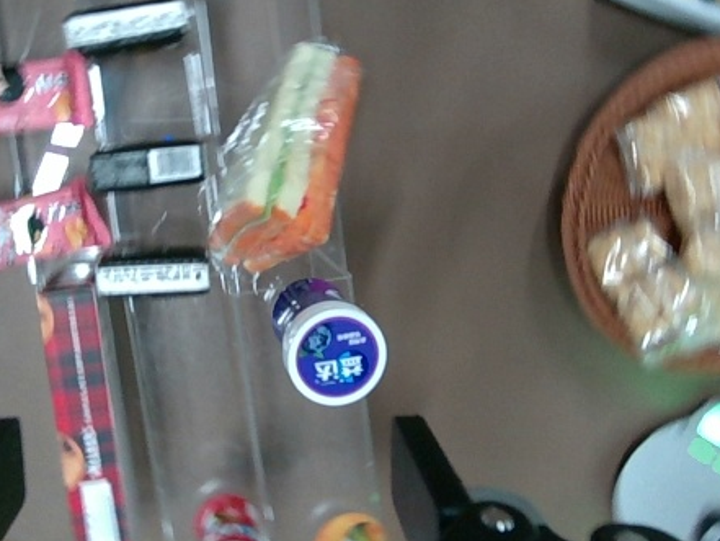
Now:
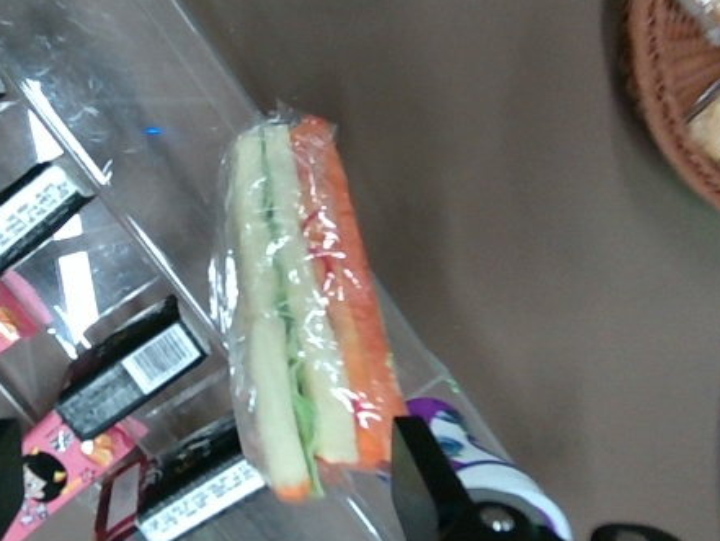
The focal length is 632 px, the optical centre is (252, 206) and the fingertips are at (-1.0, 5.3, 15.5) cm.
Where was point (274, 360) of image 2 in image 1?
[273, 149]
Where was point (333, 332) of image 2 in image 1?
[311, 159]
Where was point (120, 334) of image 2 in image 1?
[150, 142]
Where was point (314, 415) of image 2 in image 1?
[281, 185]
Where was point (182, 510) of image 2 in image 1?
[130, 276]
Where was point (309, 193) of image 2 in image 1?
[331, 90]
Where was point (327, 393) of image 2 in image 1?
[293, 179]
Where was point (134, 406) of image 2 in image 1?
[138, 187]
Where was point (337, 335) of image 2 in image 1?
[311, 162]
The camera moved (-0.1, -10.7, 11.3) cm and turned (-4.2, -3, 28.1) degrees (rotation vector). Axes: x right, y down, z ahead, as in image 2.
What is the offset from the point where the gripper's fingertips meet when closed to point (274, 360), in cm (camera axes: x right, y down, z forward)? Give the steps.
Same point in image 1: (273, 149)
Lens distortion: small
Corrected for the turn = (273, 149) rotated by (4.2, 3, -28.1) degrees = (264, 92)
Shift in y = 92 - 360 = -268 px
Pixels from centre = 92 - 206 = -114 px
Depth = (focal length * move down - pixels from centre * move ahead) / shift = (632 * (-10.7) - (-114) * 11.3) / (-268) = (-6762.4 - (-1288.2)) / (-268) = -5474.2 / (-268) = 20.4 cm
Right of the camera = (x - centre x) * depth / focal length = (274 - 252) * 20.4 / 632 = 0.7 cm
Down from the camera = (y - centre y) * depth / focal length = (360 - 206) * 20.4 / 632 = 5.0 cm
From the fingertips = (right, down, depth) - fingertips = (0.7, 5.0, 20.4) - (-1.0, 5.3, 15.5) = (1.7, -0.3, 4.9) cm
Would the fingertips close on that exact spot? no
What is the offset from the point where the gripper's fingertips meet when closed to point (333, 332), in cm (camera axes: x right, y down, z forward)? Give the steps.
Same point in image 1: (311, 159)
Lens distortion: small
Corrected for the turn = (311, 159) rotated by (4.2, 3, -28.1) degrees = (303, 83)
Shift in y = 83 - 332 = -249 px
Pixels from centre = 83 - 206 = -123 px
Depth = (focal length * move down - pixels from centre * move ahead) / shift = (632 * (-10.7) - (-123) * 11.3) / (-249) = (-6762.4 - (-1389.9)) / (-249) = -5372.5 / (-249) = 21.6 cm
Right of the camera = (x - centre x) * depth / focal length = (333 - 252) * 21.6 / 632 = 2.8 cm
Down from the camera = (y - centre y) * depth / focal length = (332 - 206) * 21.6 / 632 = 4.3 cm
From the fingertips = (right, down, depth) - fingertips = (2.8, 4.3, 21.6) - (-1.0, 5.3, 15.5) = (3.8, -1.0, 6.1) cm
Would the fingertips close on that exact spot? no
